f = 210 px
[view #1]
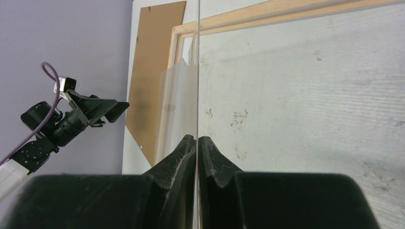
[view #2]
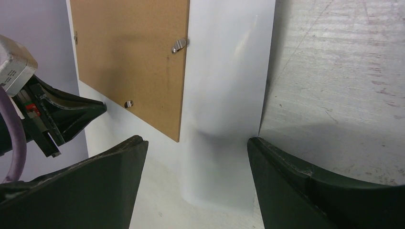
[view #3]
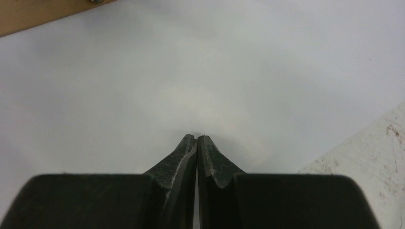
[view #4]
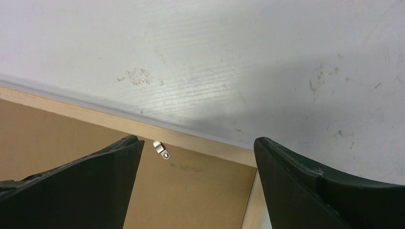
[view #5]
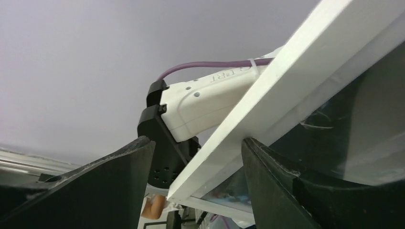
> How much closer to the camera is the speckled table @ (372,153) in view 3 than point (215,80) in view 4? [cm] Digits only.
6.2
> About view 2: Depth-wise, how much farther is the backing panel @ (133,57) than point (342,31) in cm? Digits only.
14.5
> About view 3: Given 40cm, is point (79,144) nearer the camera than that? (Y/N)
Y
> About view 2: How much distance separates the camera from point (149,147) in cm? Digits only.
26.4
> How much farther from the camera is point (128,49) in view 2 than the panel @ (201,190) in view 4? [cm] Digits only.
4.1
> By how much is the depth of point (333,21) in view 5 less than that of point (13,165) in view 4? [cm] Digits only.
16.6
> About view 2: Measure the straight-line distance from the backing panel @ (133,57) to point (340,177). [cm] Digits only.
23.5
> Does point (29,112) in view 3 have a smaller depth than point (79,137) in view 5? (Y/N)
Y
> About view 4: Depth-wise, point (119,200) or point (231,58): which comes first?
point (119,200)
